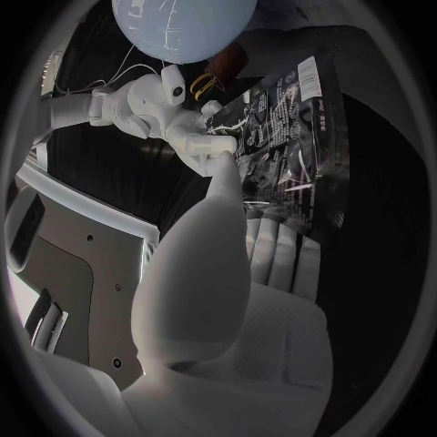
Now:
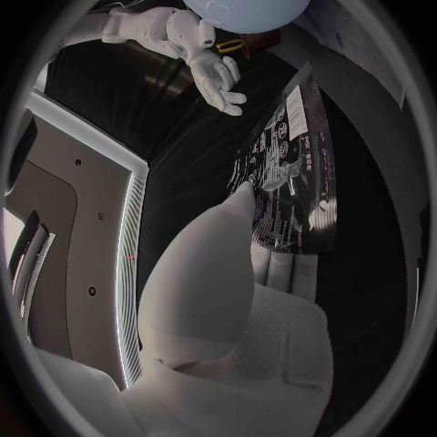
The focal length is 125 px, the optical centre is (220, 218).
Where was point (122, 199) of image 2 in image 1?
[137, 267]
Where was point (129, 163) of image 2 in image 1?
[140, 230]
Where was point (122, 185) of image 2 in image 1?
[136, 253]
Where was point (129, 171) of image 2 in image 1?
[141, 238]
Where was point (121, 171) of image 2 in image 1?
[133, 240]
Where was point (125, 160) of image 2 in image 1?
[135, 229]
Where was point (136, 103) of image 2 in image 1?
[136, 172]
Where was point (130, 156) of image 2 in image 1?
[139, 223]
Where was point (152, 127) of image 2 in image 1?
[156, 192]
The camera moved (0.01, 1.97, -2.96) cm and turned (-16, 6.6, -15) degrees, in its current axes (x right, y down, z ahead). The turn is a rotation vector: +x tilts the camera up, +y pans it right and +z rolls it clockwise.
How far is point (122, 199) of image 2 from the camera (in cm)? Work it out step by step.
Same point in image 1: (137, 267)
Lens distortion: too large to triangulate
Depth ≈ 107.0 cm
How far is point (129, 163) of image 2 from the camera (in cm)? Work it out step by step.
Same point in image 1: (140, 230)
Lens distortion: too large to triangulate
Depth ≈ 117.3 cm
